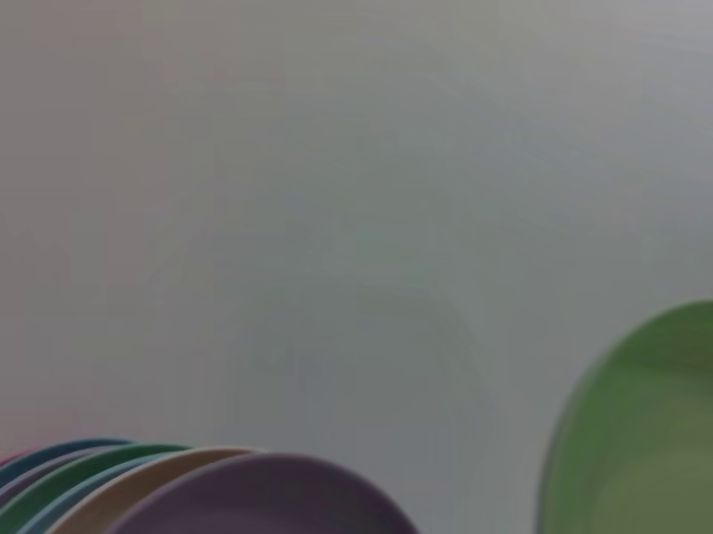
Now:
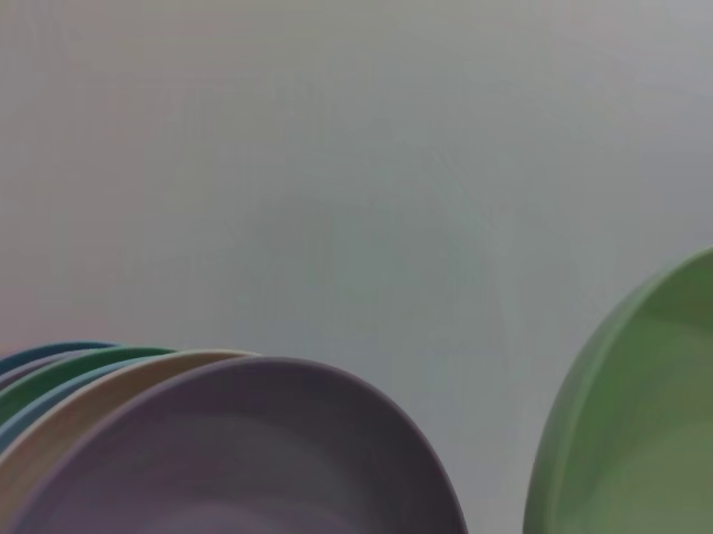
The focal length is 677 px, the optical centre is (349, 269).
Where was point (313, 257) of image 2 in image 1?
[316, 342]
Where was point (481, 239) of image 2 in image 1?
[475, 319]
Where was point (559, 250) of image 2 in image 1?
[549, 327]
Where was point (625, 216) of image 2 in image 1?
[610, 292]
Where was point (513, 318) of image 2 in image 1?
[508, 394]
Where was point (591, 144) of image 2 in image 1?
[573, 225]
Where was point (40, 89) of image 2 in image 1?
[65, 201]
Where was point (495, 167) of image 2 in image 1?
[484, 251]
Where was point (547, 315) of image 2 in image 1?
[542, 389]
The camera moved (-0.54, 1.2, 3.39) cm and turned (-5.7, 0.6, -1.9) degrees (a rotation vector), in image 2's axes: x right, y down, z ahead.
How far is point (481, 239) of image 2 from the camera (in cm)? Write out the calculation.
Same point in image 1: (475, 319)
Lens distortion: small
With the camera's turn undone = (475, 319) rotated by (5.7, -0.6, 1.9) degrees = (467, 256)
Disparity in y = 256 - 239 = 17 px
Pixels from centre = 256 - 269 = -13 px
Depth = (focal length · move down - pixels from centre · move ahead) / disparity = (677 · 1.2 - (-13) · 3.39) / 17 = (812.4 - (-44.07)) / 17 = 856.47 / 17 = 50.4 cm
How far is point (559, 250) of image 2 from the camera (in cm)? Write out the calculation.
Same point in image 1: (549, 327)
Lens distortion: small
With the camera's turn undone = (549, 327) rotated by (5.7, -0.6, 1.9) degrees = (540, 266)
Disparity in x = 540 - 559 = -19 px
Pixels from centre = 540 - 349 = 191 px
Depth = (focal length · move right - pixels from centre · move ahead) / disparity = (677 · (-0.54) - 191 · 3.39) / (-19) = (-365.58 - 647.49) / (-19) = -1013.07 / (-19) = 53.3 cm
